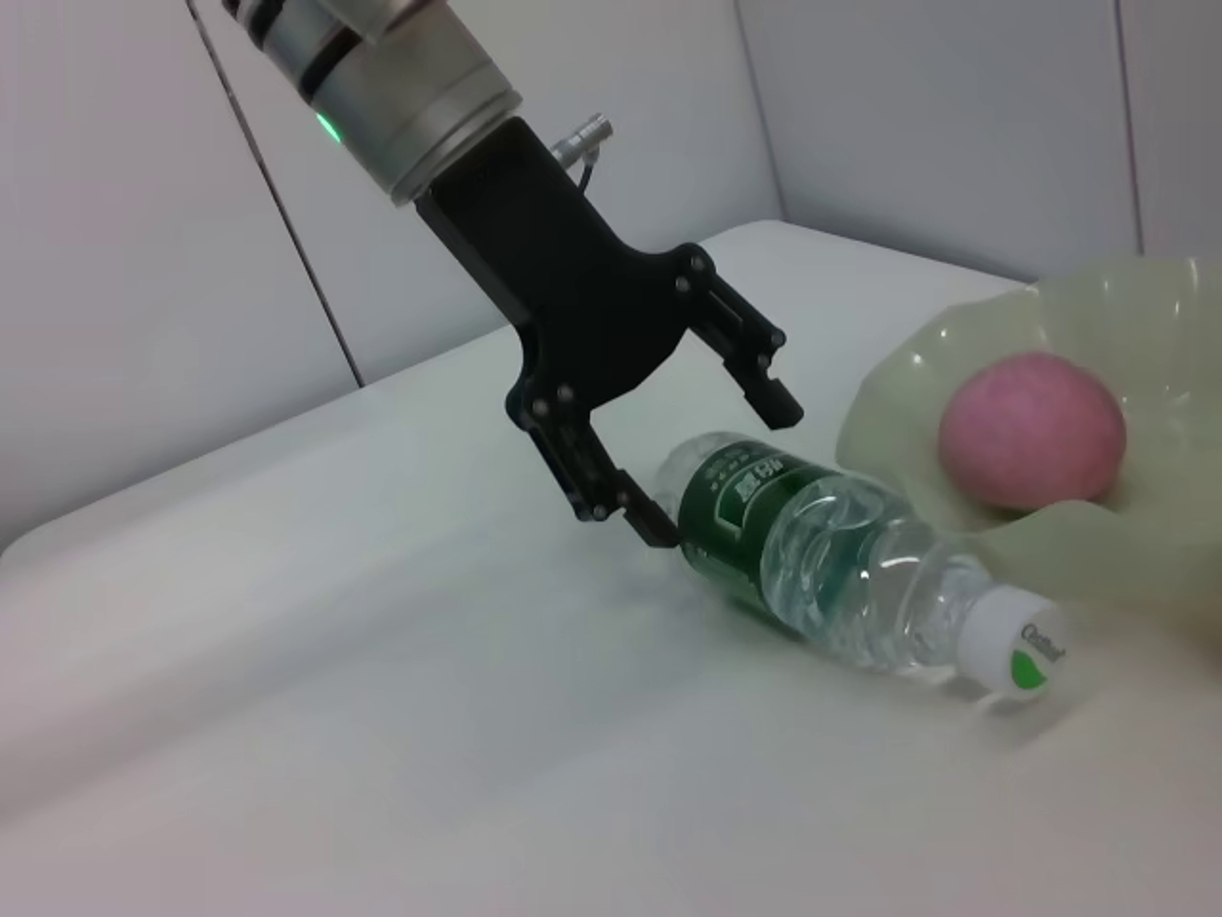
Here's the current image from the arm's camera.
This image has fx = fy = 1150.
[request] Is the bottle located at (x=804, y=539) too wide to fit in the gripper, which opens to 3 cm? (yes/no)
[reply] yes
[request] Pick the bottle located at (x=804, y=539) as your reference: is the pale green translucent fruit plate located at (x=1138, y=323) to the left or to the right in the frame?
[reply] right
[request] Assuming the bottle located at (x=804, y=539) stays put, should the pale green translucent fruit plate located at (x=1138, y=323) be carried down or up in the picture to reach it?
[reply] down
